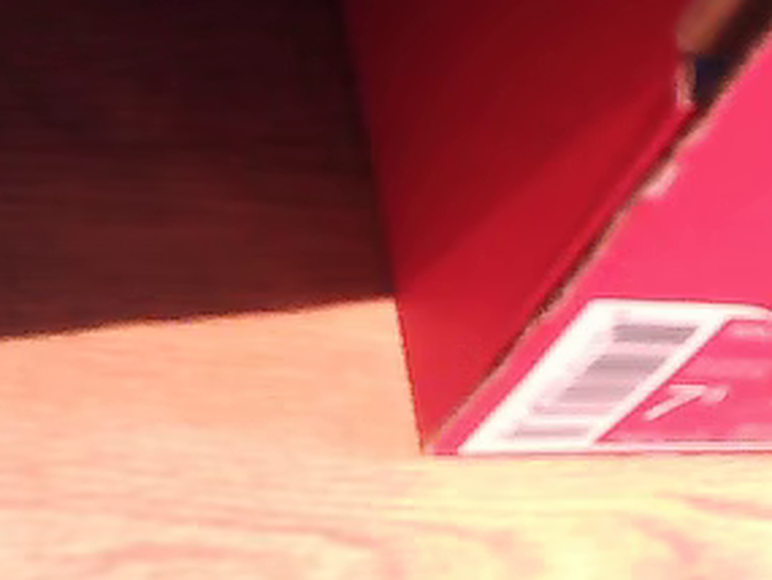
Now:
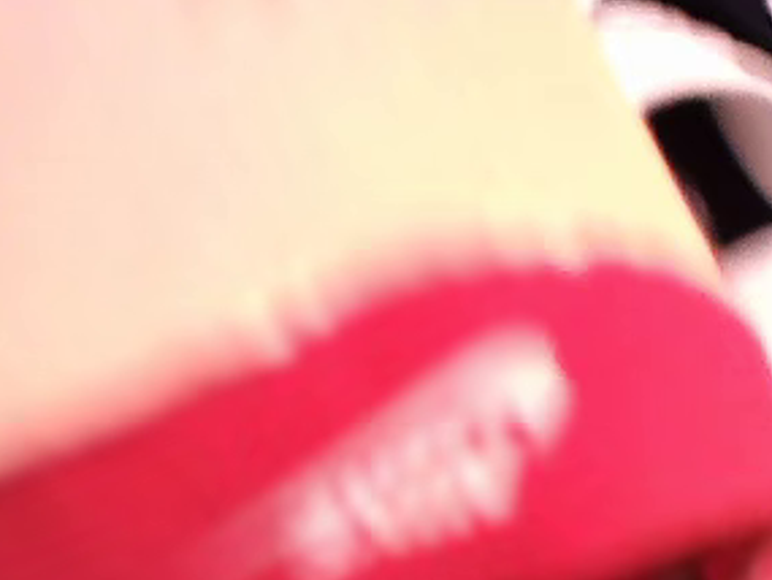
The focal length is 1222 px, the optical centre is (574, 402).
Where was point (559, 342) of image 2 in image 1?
out of view
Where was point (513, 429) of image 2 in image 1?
out of view
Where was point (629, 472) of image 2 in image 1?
out of view
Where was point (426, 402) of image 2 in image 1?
out of view
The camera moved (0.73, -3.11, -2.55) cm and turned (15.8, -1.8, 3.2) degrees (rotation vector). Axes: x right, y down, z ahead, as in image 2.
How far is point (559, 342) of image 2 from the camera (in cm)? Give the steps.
In image 1: out of view, so can't triangulate
Depth ≈ 8.9 cm
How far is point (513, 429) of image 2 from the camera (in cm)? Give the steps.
In image 1: out of view, so can't triangulate
Depth ≈ 9.4 cm
